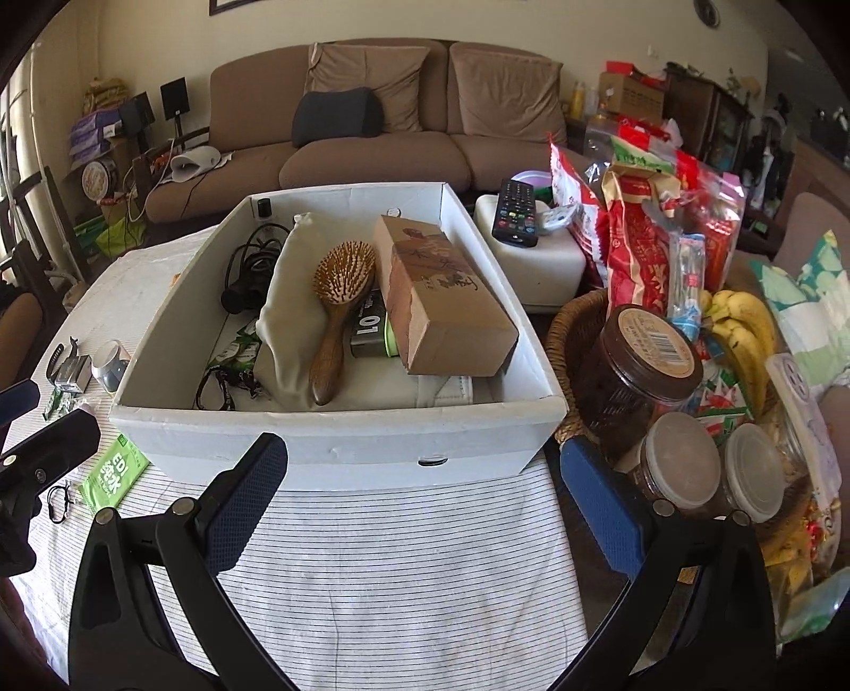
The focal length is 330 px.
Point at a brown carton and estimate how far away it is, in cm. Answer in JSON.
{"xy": [450, 327], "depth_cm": 22.4}
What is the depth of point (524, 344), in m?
0.238
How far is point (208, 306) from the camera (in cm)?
31.1
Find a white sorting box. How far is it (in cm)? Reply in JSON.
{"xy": [485, 440], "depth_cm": 19.4}
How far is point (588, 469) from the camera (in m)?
0.087
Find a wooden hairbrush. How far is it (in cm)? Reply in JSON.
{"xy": [343, 279], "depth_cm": 33.1}
